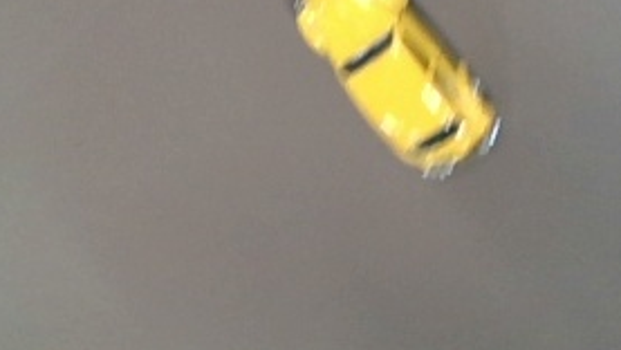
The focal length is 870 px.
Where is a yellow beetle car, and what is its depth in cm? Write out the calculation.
Pixel: (400, 72)
Edge pixels: (352, 97), (437, 32)
Size in pixels = √((437 − 352)² + (97 − 32)²) = 107 px
Real size ≈ 4.9 cm
Distance = focal length × real size / size in pixels = 870 × 4.9 / 107 = 39.8 cm
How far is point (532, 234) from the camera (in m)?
0.42
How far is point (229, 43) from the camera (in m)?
0.43
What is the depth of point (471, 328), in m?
0.45
